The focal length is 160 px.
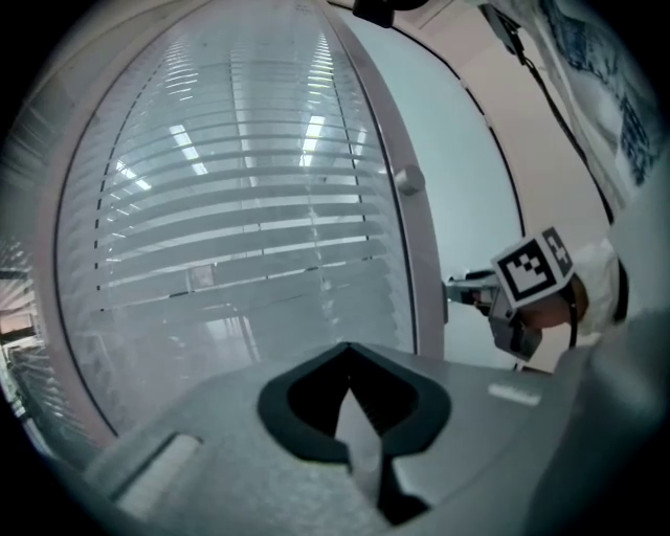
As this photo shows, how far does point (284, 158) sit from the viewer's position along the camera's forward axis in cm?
12.7

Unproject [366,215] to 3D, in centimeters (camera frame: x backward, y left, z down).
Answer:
(-15.5, -2.7, -5.2)

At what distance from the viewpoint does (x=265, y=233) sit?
12.1 cm

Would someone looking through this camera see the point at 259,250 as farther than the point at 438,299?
No

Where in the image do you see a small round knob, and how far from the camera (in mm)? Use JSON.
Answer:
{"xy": [409, 179], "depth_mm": 151}

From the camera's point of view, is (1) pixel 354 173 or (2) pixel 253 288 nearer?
(2) pixel 253 288

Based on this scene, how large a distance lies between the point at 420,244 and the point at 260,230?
157 mm

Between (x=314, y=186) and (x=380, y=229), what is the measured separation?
0.257ft

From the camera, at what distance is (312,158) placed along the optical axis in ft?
0.450

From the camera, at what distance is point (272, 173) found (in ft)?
0.407

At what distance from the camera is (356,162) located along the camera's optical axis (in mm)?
153

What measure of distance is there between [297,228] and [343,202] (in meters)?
0.052

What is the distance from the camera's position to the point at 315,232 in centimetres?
13.6

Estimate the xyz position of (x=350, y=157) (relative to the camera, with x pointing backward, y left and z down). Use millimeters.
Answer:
(-151, -11, -117)

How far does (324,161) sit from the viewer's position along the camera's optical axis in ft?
0.463

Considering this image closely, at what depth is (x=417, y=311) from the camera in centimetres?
15.5

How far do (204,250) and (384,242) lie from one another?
164 millimetres

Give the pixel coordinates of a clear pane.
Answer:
[230, 208]
